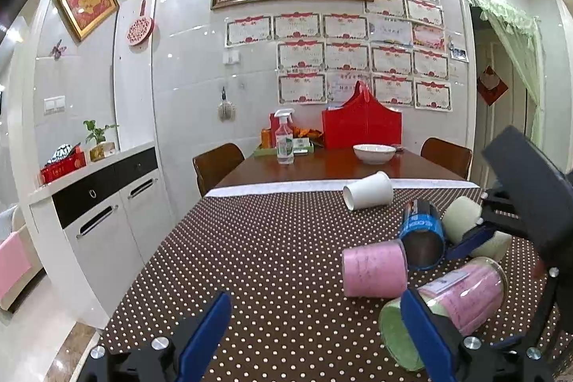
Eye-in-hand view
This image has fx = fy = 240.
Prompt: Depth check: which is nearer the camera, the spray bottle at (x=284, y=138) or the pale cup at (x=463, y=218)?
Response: pale cup

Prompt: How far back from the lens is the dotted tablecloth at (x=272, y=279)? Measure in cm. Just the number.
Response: 31.4

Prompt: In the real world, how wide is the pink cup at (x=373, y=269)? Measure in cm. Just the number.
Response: 6.9

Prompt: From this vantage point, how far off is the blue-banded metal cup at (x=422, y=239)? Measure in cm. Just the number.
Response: 30.5

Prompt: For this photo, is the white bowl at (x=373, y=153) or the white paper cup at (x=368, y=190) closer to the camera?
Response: white paper cup

